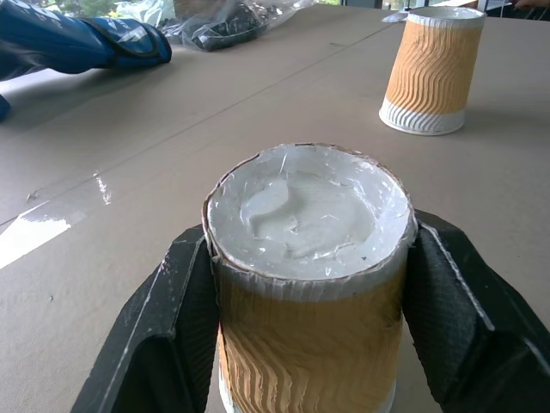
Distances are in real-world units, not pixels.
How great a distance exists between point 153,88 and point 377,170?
0.35m

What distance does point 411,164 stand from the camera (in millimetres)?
237

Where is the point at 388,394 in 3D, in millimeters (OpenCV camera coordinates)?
(34, 56, 100)

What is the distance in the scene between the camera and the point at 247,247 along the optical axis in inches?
3.11

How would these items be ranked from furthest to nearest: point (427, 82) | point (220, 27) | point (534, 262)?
1. point (220, 27)
2. point (427, 82)
3. point (534, 262)

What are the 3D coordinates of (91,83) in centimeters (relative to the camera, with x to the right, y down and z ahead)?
(-21.5, -14.5, 39.5)

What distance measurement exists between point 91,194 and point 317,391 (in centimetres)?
19.8

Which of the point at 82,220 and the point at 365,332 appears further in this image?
the point at 82,220

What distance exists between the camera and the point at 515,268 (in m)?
0.16

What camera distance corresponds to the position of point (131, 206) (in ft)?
0.69

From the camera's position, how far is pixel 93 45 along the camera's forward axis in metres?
0.36

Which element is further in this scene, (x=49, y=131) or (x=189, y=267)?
(x=49, y=131)

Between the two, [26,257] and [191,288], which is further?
[26,257]

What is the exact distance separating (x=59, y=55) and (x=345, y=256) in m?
0.38

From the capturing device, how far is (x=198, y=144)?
0.883 ft

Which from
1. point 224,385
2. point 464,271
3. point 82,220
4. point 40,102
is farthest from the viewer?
point 40,102

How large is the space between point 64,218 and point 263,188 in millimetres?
164

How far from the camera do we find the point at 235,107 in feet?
1.06

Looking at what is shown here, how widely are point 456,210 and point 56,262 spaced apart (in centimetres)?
22.1

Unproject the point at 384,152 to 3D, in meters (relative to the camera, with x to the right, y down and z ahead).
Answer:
(0.082, -0.040, 0.251)

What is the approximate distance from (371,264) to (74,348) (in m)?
0.13

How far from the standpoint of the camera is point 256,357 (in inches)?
3.25

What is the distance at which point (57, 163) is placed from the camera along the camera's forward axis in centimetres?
25.3
